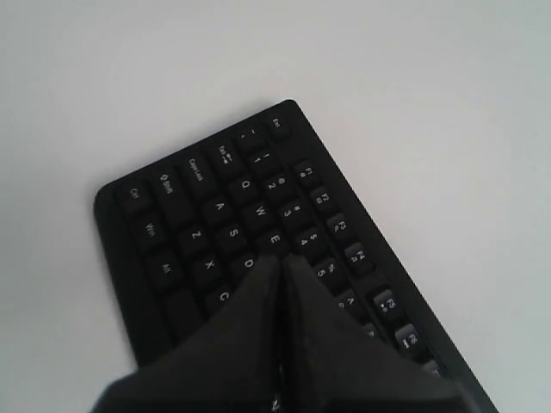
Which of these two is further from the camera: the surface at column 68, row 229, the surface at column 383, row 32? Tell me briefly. The surface at column 383, row 32 is the farther one.
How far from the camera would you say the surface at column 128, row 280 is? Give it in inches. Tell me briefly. Somewhere near 9.2 inches.
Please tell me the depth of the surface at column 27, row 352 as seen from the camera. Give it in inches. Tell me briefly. Approximately 9.1 inches.
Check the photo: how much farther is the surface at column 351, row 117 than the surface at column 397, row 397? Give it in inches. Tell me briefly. The surface at column 351, row 117 sits 9.4 inches further back.
